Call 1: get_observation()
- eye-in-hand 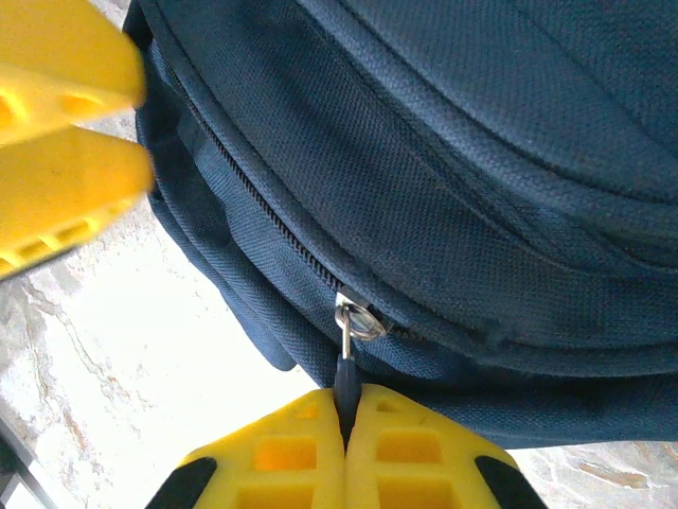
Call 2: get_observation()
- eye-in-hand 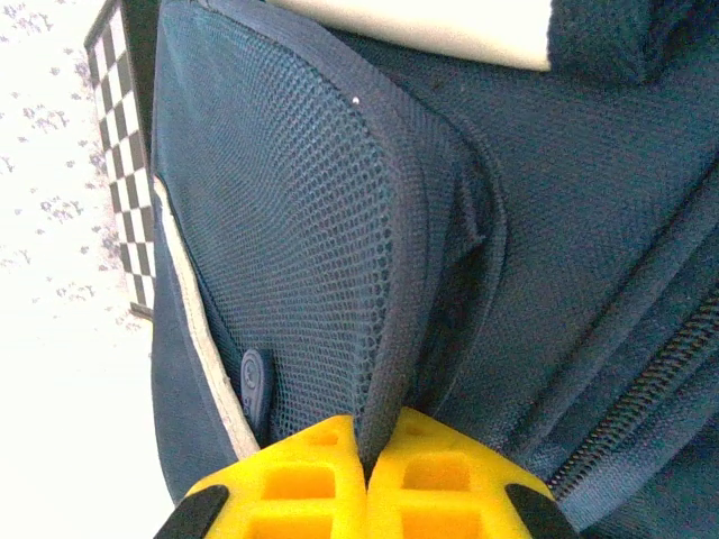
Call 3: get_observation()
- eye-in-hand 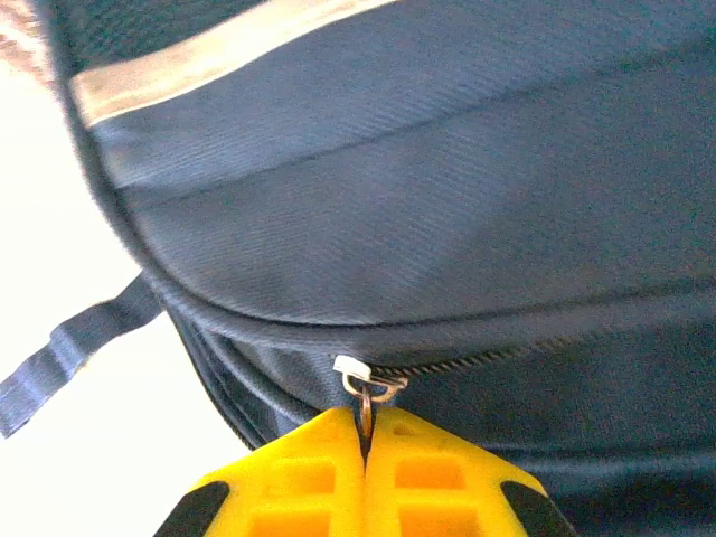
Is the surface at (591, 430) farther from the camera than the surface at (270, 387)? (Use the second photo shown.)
nope

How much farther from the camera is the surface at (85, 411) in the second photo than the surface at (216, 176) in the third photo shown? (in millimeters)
533 millimeters

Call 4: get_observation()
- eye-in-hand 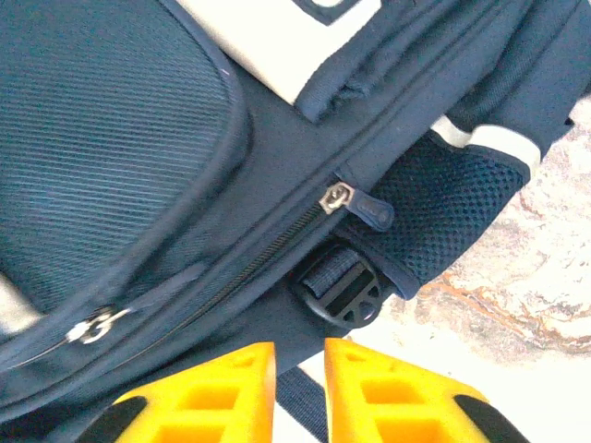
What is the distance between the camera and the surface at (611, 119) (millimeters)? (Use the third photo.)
approx. 75 millimeters

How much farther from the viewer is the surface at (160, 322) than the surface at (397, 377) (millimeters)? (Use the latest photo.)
approx. 63 millimeters

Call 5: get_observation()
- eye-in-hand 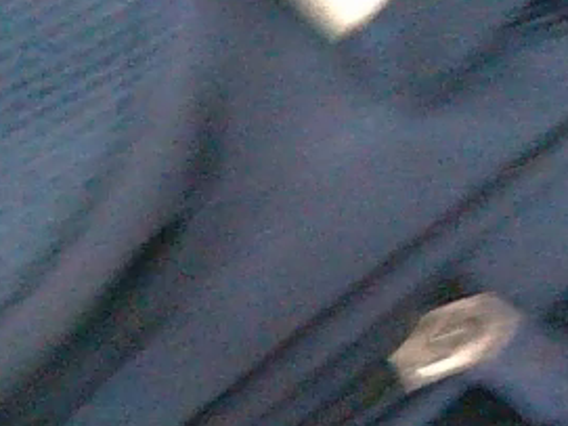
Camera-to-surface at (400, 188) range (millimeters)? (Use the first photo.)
approx. 88 millimeters

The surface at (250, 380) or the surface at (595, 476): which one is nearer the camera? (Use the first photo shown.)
the surface at (595, 476)

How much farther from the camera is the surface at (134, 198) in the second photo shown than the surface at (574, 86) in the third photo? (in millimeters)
431 millimeters

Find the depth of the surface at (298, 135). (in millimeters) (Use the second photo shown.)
approx. 89 millimeters

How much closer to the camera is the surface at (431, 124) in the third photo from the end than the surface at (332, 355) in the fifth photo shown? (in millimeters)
22 millimeters

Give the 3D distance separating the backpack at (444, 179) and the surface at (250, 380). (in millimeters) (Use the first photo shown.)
approx. 181 millimeters

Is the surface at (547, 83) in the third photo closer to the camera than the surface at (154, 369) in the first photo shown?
yep

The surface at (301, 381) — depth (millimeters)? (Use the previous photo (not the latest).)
approx. 213 millimeters

